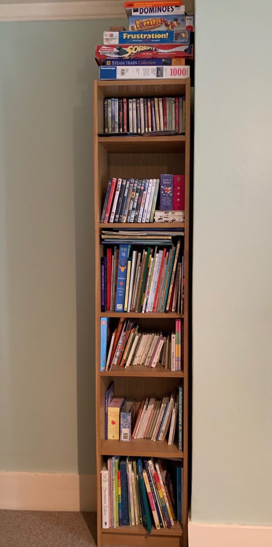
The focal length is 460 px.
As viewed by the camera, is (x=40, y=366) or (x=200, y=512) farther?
(x=40, y=366)

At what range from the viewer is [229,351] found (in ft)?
6.14

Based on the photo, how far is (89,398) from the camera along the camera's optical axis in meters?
2.37

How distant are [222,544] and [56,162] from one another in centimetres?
189

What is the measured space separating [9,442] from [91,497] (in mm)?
513

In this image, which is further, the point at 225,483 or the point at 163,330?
the point at 163,330

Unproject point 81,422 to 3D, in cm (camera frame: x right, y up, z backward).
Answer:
(-28, -77, -238)

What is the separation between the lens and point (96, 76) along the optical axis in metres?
2.26

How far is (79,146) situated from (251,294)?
113 cm

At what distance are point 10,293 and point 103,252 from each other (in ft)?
2.00

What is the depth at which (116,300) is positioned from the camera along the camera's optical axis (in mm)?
2000

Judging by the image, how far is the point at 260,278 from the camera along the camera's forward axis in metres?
1.84

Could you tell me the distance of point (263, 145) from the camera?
1.81m

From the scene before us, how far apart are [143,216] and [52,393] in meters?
1.07

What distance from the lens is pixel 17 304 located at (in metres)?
2.39

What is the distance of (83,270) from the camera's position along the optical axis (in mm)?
2343

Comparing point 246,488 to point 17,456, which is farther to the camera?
point 17,456

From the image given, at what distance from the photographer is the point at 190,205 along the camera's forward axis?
217cm

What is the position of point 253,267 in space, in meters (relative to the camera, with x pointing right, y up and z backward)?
(0.47, 0.02, -1.85)

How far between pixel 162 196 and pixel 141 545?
61.2 inches

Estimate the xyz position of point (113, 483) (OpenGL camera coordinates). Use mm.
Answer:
(-101, -932, -2053)
